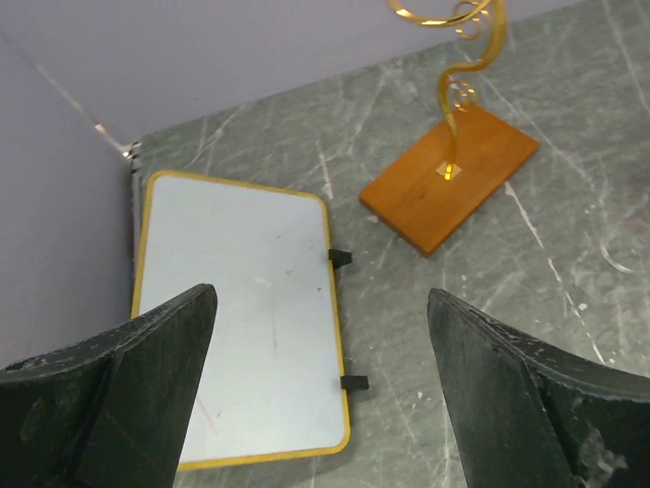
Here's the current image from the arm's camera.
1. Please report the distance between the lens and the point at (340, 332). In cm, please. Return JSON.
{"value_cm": 46.6}
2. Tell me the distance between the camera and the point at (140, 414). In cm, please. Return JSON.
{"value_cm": 9.6}
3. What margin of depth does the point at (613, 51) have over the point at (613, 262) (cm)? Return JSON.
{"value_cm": 12.1}
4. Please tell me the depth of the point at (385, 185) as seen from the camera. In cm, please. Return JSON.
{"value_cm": 51.7}
